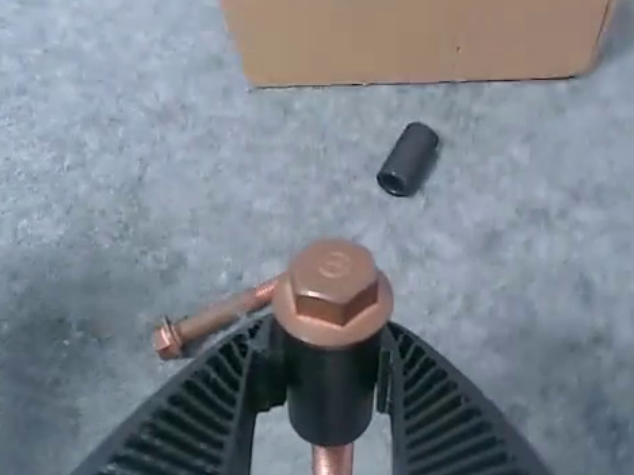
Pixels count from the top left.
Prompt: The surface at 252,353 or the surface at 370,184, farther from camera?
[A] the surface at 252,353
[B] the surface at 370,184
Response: B

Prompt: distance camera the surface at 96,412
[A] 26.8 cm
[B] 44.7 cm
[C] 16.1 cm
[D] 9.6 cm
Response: A

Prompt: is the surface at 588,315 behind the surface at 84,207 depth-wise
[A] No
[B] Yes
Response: A

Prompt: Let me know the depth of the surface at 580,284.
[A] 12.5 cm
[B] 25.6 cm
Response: B

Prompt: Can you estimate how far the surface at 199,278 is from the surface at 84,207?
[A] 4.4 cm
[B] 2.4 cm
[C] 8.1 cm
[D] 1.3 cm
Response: C

